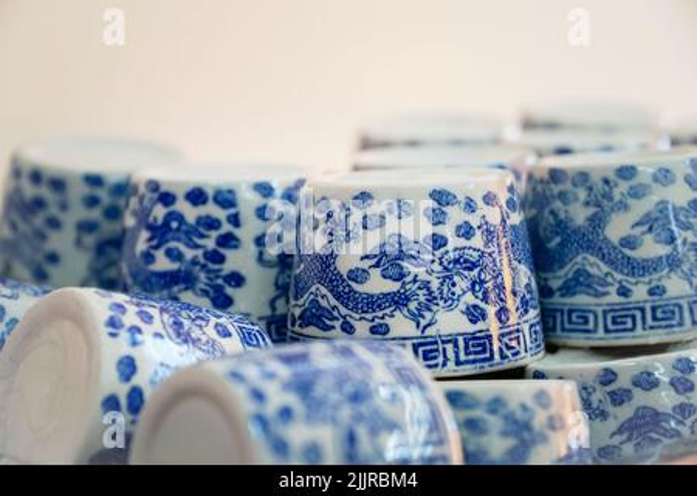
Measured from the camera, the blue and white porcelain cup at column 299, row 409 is 385 millimeters away.
